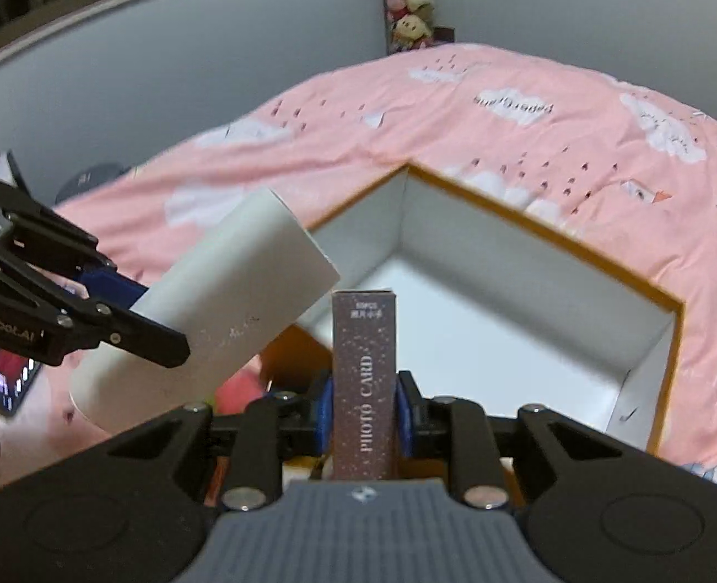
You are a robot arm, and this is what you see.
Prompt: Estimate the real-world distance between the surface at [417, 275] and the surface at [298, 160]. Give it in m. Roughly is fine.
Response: 0.27 metres.

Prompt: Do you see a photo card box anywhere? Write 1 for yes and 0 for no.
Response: 1

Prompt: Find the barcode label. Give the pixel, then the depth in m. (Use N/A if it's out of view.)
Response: N/A

